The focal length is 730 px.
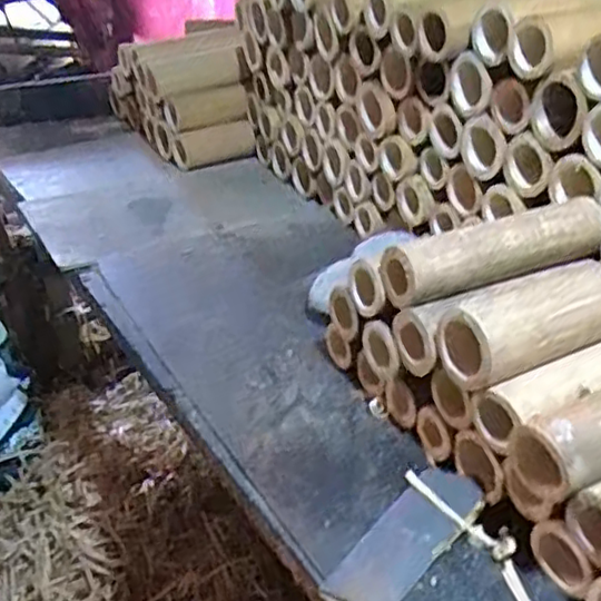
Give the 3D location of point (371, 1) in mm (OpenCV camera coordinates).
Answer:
(71, -300, 748)

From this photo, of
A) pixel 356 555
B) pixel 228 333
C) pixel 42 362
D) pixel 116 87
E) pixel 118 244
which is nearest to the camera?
pixel 356 555

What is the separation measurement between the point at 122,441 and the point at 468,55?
0.72 metres

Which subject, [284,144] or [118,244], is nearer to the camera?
[118,244]

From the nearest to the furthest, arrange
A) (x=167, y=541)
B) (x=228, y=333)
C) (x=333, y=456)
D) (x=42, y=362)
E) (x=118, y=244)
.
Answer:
(x=333, y=456)
(x=228, y=333)
(x=118, y=244)
(x=167, y=541)
(x=42, y=362)

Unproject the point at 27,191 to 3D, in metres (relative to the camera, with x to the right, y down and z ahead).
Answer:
(-0.394, -0.156, 1.060)

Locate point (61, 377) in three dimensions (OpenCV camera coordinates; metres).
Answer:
(-0.470, 0.153, 1.427)

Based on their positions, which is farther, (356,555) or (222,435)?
(222,435)

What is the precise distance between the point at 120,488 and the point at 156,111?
1.846 feet

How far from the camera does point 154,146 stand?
3.672ft

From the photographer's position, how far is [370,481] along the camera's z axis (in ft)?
1.79

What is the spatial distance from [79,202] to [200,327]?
34.9 centimetres

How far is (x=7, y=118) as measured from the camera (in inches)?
50.97

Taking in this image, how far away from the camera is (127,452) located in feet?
3.47

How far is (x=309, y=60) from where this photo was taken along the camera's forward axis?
0.89 meters

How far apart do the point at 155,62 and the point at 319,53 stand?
32.8 cm

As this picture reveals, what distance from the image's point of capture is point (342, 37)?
2.702ft

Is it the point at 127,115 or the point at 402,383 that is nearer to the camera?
the point at 402,383

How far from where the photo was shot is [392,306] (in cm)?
55.9

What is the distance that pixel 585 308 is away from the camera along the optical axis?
19.87 inches

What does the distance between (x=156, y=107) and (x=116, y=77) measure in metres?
0.17

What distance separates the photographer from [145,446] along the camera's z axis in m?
1.06

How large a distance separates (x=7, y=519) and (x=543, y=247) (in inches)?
37.23
